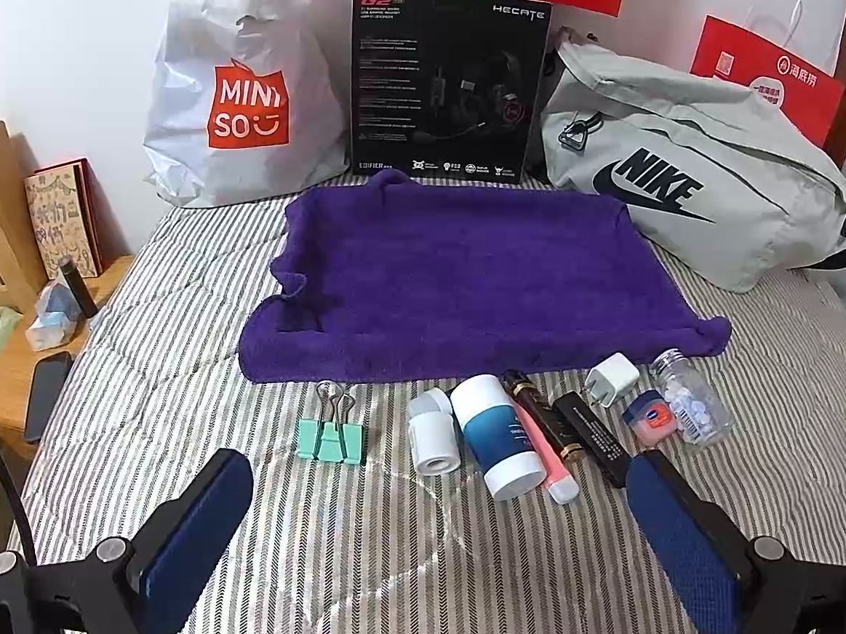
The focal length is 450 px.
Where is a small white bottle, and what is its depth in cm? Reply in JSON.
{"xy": [433, 441], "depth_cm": 26.0}
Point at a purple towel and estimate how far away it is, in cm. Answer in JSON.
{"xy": [476, 278], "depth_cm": 39.6}
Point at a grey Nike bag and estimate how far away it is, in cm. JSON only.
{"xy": [701, 177], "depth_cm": 38.7}
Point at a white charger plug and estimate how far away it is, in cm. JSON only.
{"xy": [610, 378], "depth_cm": 30.3}
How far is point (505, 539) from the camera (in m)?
0.240
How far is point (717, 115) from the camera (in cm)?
38.3
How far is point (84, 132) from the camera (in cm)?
50.9
